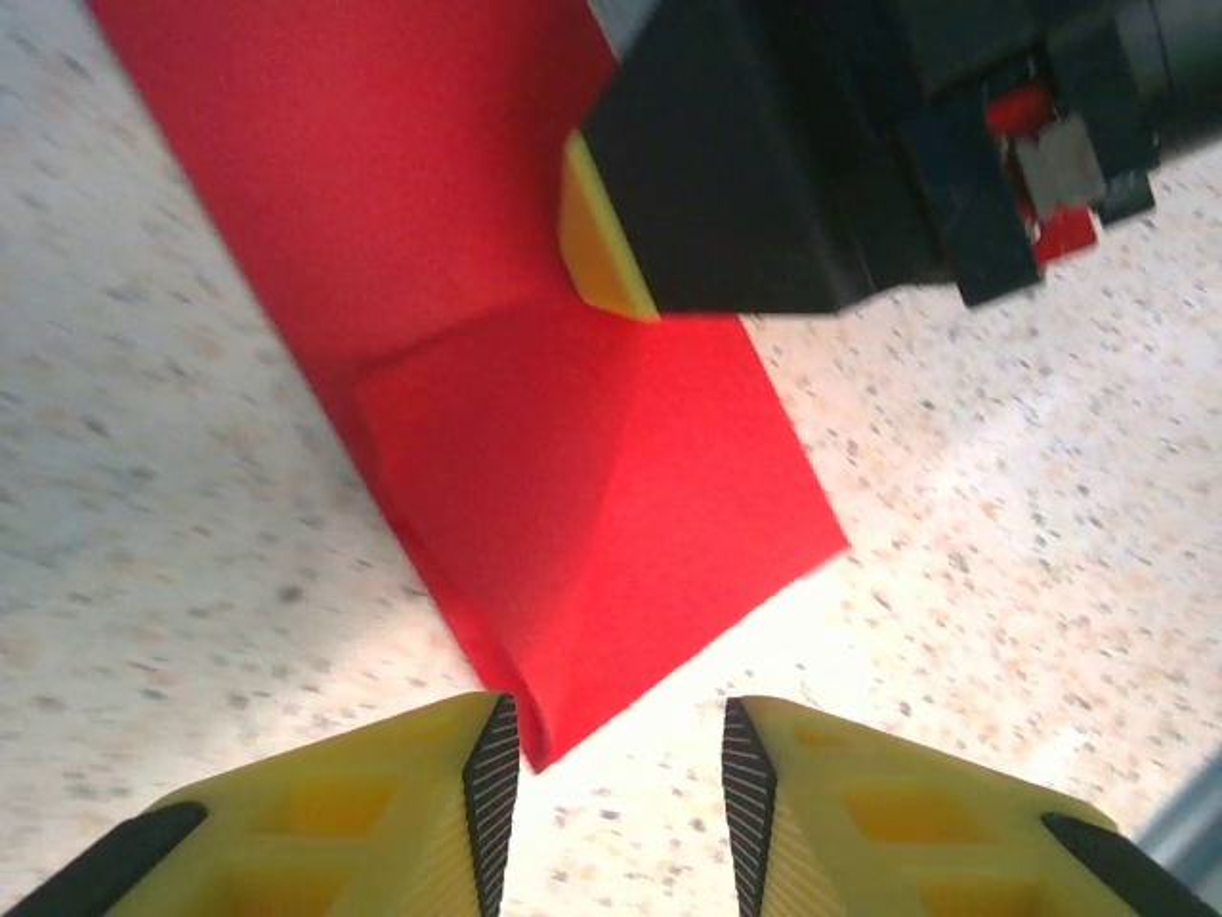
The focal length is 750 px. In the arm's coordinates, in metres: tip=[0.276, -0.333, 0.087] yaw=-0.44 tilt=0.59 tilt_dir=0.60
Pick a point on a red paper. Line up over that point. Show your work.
Red paper: pixel (596, 488)
Where the gripper would land: (515, 622)
Error right in the picture ≈ 0.018 m
Error up in the picture ≈ 0.030 m
Picture right, in the arm's axes = (cos(yaw), sin(yaw)) = (cos(-0.44), sin(-0.44)) = (0.905, -0.426)
Picture up, in the arm's axes = (-sin(yaw), cos(yaw)) = (0.426, 0.905)
Move = error right × picture right + error up × picture up = 0.018 × (0.905, -0.426) + 0.030 × (0.426, 0.905) = (0.029, 0.019) m
Goal = tip + move = (0.276, -0.333) + (0.029, 0.019) = (0.305, -0.314) m
Length of the move = √(0.029² + 0.019²) = 0.035 m
Lined up before the move (within 0.02 m)? 0.035 ≥ 0.02, so no
